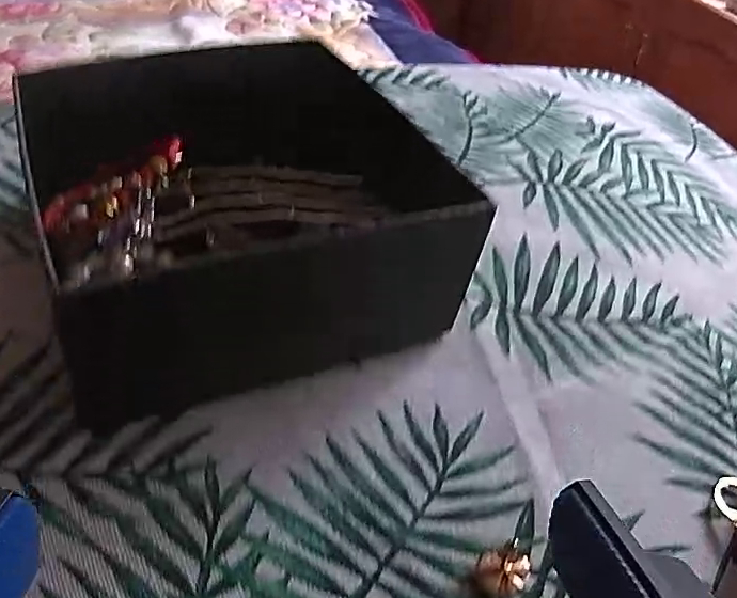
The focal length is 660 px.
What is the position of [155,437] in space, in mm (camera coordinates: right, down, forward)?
(-60, 39, 177)

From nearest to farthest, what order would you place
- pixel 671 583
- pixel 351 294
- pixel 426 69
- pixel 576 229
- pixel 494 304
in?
pixel 671 583 < pixel 351 294 < pixel 494 304 < pixel 576 229 < pixel 426 69

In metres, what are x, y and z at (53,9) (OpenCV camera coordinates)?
(-0.617, -0.592, 1.120)

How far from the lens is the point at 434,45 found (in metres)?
1.24

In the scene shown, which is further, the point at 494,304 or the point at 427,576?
the point at 494,304

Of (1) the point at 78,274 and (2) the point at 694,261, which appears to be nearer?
(1) the point at 78,274

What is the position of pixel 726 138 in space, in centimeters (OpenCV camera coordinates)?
(78.3, -34.5, 124.2)

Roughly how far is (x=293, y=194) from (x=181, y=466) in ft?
0.33

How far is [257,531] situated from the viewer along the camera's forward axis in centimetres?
16.3

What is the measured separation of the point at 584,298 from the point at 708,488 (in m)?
0.09

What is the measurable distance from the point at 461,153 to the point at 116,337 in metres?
0.22

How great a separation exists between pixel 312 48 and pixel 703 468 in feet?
0.73

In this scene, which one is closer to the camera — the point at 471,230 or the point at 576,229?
the point at 471,230

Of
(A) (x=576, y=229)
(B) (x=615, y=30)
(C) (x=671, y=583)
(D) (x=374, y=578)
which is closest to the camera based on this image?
(C) (x=671, y=583)

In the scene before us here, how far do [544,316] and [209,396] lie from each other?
13.0cm

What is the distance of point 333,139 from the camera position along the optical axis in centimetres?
26.0

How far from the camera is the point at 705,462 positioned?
0.21 metres

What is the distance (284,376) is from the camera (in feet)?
0.65

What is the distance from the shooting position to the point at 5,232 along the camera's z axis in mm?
227

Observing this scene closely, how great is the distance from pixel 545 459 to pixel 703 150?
1.021ft

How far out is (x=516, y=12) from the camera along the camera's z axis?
1.68 metres

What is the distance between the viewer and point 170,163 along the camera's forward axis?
8.23 inches

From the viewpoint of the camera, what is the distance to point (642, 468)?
0.20m
